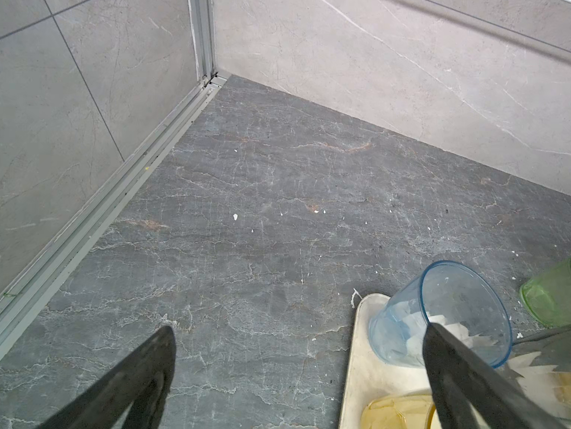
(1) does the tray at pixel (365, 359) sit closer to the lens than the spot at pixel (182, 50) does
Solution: Yes.
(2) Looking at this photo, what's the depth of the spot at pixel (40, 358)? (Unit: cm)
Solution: About 28.0 centimetres from the camera.
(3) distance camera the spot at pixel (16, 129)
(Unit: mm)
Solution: 291 millimetres or so.
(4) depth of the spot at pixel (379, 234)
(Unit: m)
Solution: It's 0.408 metres away.
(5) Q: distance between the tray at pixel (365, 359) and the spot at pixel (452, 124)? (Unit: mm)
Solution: About 492 millimetres apart.
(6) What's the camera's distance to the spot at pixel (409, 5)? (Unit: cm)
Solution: Around 39.9 centimetres.
